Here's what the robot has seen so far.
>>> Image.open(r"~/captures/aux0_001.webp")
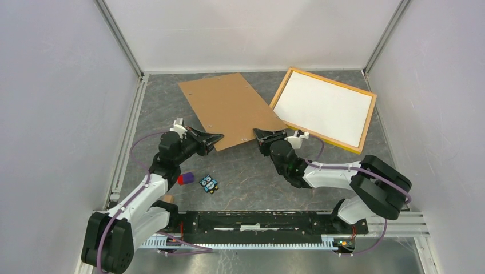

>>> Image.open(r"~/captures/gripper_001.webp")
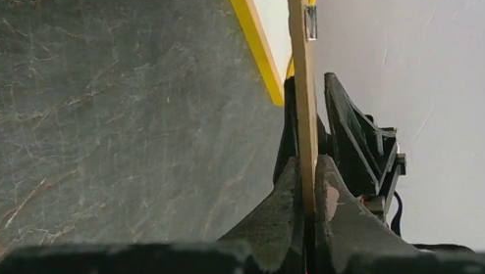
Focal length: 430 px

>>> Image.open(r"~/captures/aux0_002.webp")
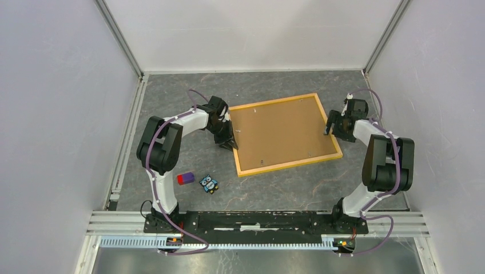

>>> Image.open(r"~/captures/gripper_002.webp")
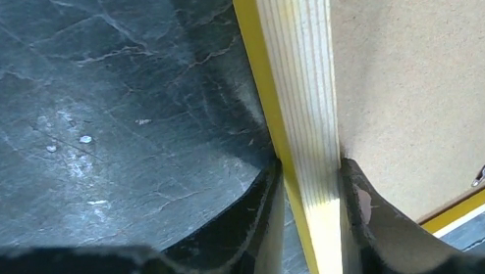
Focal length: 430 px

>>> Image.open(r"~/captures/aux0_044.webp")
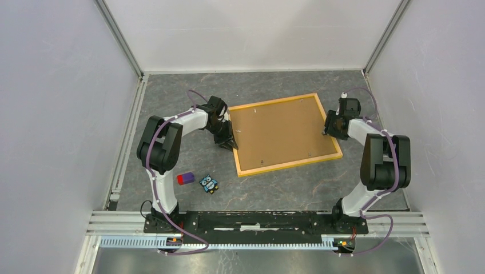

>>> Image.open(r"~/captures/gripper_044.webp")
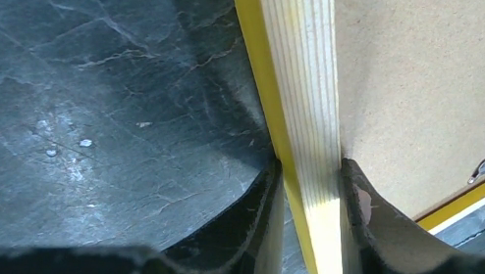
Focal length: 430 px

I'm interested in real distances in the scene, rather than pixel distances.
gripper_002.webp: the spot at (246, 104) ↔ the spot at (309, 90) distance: 0.02 m
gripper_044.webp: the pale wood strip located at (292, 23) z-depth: 0.09 m
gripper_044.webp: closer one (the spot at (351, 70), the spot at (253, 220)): the spot at (253, 220)
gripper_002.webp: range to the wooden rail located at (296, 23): 0.10 m
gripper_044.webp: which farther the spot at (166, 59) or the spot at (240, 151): the spot at (240, 151)
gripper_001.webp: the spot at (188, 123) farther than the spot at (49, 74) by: 0.17 m
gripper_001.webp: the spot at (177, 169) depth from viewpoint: 0.44 m
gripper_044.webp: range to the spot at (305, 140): 0.13 m
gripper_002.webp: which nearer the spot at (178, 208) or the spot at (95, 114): the spot at (95, 114)
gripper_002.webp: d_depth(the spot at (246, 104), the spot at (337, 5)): 0.02 m
